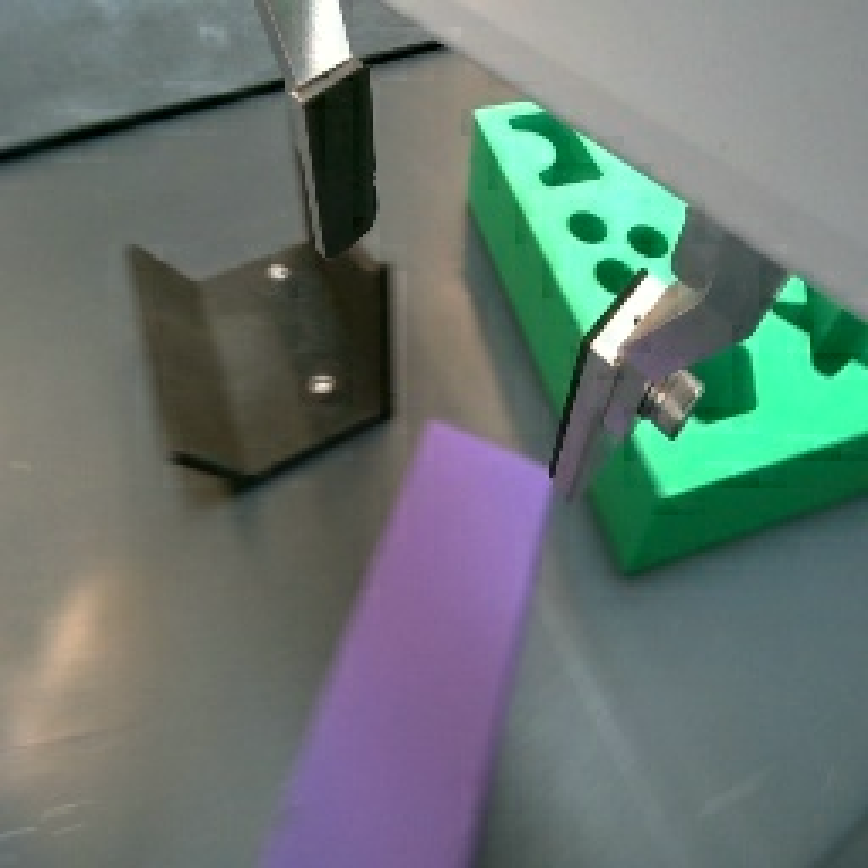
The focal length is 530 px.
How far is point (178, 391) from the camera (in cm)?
24.5
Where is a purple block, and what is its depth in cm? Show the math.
Pixel: (395, 767)
Edges: (344, 642), (503, 699)
Apparent span = √((503 − 344)² + (699 − 642)²) = 169 px
True span ≈ 5.7 cm
Depth = focal length × true span ÷ apparent span = 530 × 5.7 ÷ 169 = 17.9 cm
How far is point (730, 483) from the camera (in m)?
0.210
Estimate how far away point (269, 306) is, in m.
0.307
